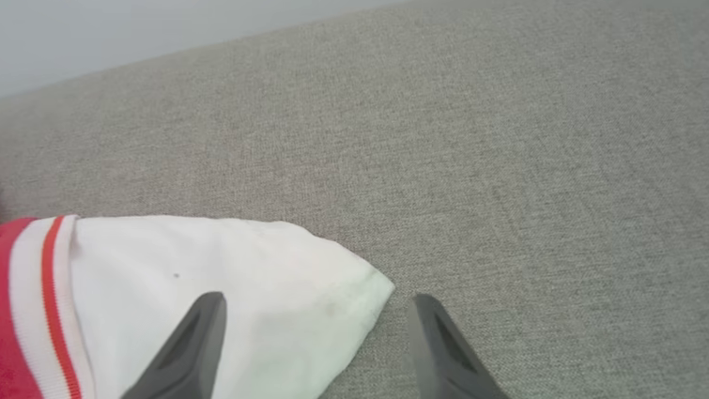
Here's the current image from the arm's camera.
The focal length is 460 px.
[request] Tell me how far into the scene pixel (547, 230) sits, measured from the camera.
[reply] 7.1 in.
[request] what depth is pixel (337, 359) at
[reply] 5.9 in.
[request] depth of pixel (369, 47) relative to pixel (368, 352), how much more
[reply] 5.2 in.
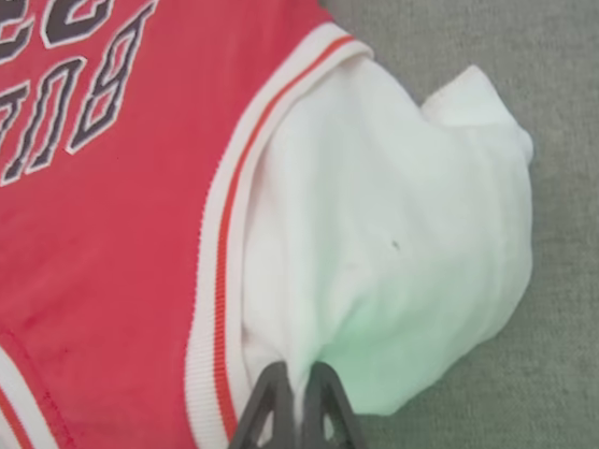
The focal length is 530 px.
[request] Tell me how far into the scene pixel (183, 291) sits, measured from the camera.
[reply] 5.9 in.
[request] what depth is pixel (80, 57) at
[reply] 8.6 in.
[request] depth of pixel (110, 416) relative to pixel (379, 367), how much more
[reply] 1.1 in.
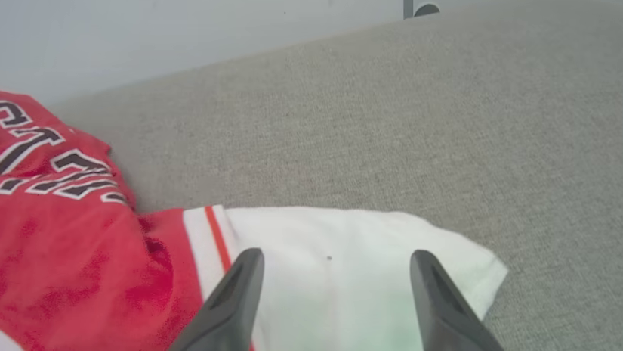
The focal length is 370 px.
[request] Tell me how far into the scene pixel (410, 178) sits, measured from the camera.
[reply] 8.0 in.
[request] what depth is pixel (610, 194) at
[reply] 7.1 in.
